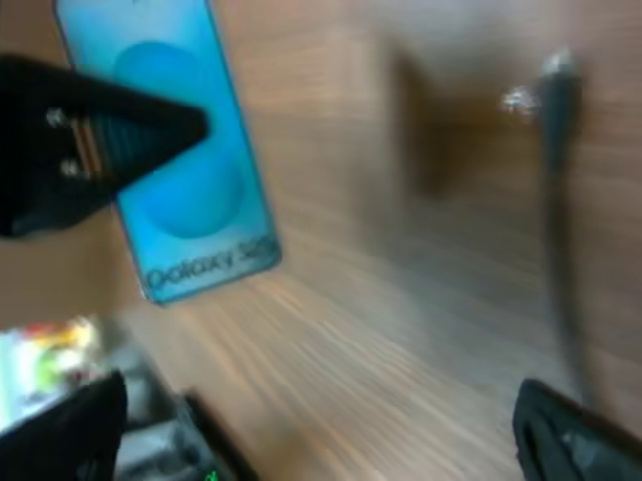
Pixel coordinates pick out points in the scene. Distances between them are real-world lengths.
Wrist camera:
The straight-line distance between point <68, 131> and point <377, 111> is 15.0 centimeters.
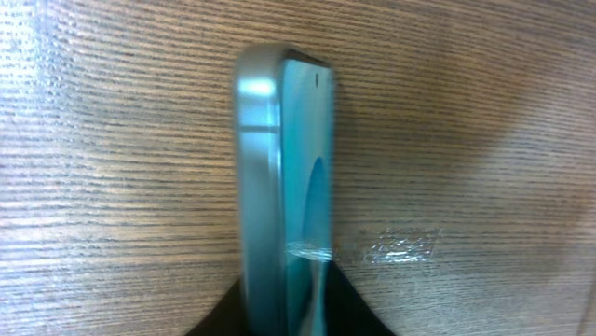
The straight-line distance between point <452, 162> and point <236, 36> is 10.6 centimeters.
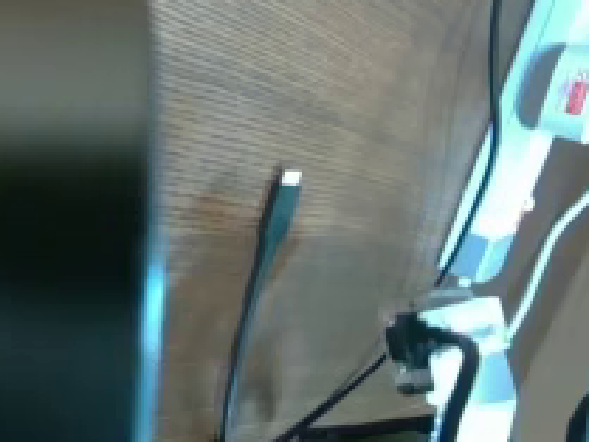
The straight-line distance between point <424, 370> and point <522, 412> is 65.5 centimeters.
